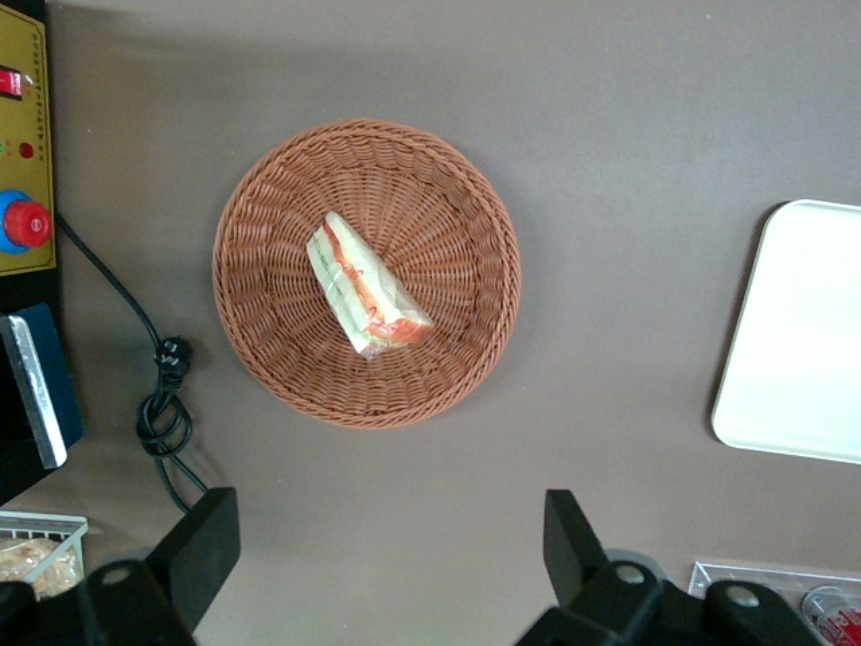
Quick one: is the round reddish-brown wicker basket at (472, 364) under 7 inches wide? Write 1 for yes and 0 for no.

0

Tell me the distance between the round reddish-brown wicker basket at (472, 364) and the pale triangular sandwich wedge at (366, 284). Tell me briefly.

Approximately 5.4 inches.

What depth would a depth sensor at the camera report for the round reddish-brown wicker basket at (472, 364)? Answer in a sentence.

It's roughly 20.2 inches from the lens.

